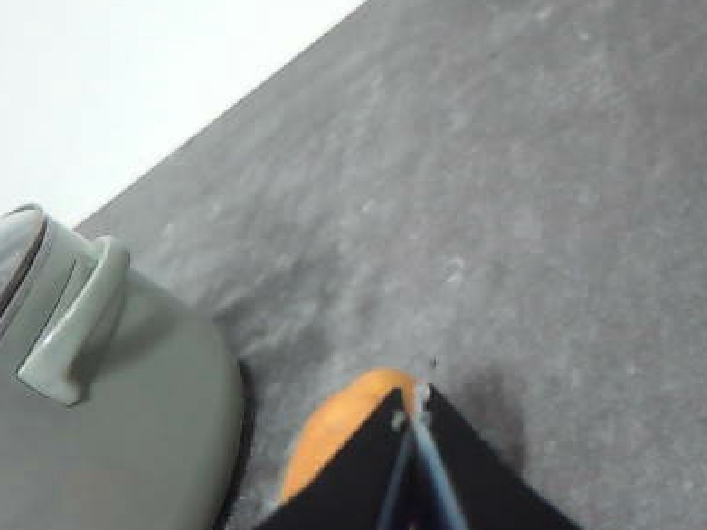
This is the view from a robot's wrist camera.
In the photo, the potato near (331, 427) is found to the left of the gripper.
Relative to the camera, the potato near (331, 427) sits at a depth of 0.250 meters.
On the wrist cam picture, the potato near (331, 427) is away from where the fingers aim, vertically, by 0.069 meters down.
